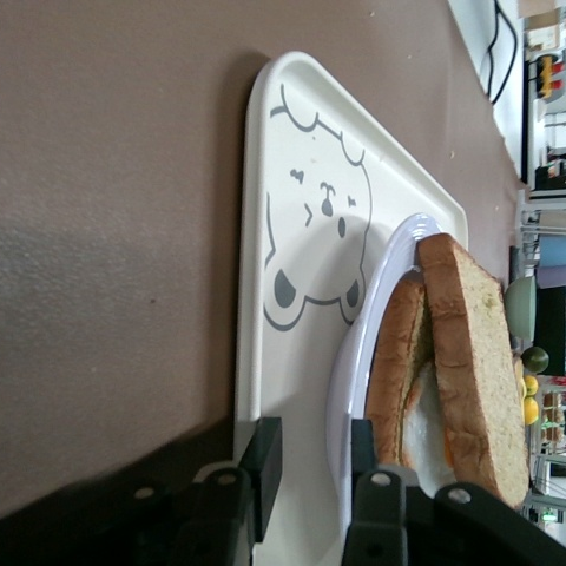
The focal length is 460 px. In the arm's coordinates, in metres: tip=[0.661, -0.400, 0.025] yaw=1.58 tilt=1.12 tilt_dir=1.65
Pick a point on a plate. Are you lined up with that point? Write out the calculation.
Plate: at (347, 392)
Spot straight below the gripper: (254, 449)
Offset right in the picture ≈ 0.024 m
Offset up in the picture ≈ 0.020 m
Picture right, in the arm's axes = (cos(yaw), sin(yaw)) = (cos(1.58), sin(1.58)) = (-0.009, 1.000)
Picture up, in the arm's axes = (-sin(yaw), cos(yaw)) = (-1.000, -0.009)
Move = offset right × picture right + offset up × picture up = 0.024 × (-0.009, 1.000) + 0.020 × (-1.000, -0.009) = (-0.020, 0.024) m
New position = tip + move = (0.661, -0.400) + (-0.020, 0.024) = (0.641, -0.376) m
Length of the move = √((-0.020)² + 0.024²) = 0.031 m
Lined up (within 0.02 m)? 0.031 ≥ 0.02, so no
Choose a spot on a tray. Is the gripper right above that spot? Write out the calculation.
Tray: at (331, 183)
Spot straight below the gripper: (254, 449)
Offset right in the picture ≈ 0.062 m
Offset up in the picture ≈ 0.113 m
Picture right, in the arm's axes = (cos(yaw), sin(yaw)) = (cos(1.58), sin(1.58)) = (-0.009, 1.000)
Picture up, in the arm's axes = (-sin(yaw), cos(yaw)) = (-1.000, -0.009)
Move = offset right × picture right + offset up × picture up = 0.062 × (-0.009, 1.000) + 0.113 × (-1.000, -0.009) = (-0.114, 0.061) m
New position = tip + move = (0.661, -0.400) + (-0.114, 0.061) = (0.547, -0.339) m
Length of the move = √((-0.114)² + 0.061²) = 0.129 m
Lined up (within 0.02 m)? 0.129 ≥ 0.02, so no
